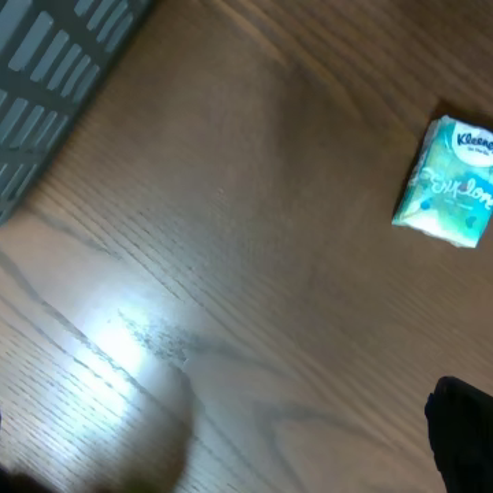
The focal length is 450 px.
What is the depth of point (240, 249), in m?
0.326
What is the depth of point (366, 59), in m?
0.307
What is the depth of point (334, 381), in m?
0.332
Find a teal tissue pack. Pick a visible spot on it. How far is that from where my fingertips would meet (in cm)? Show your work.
Where the fingertips would meet: at (204, 405), depth ≈ 9.5 cm
Teal tissue pack: at (469, 155), depth ≈ 28.0 cm
Forward = object depth − fingertip depth = 28.0 − 9.5 = 18.5 cm
Right of the fingertips ≈ 16.6 cm
Down from the fingertips ≈ -9.2 cm
Total distance = √(forward² + right² + down²) = √(18.5² + 16.6² + (-9.2)²) = 26.5 cm
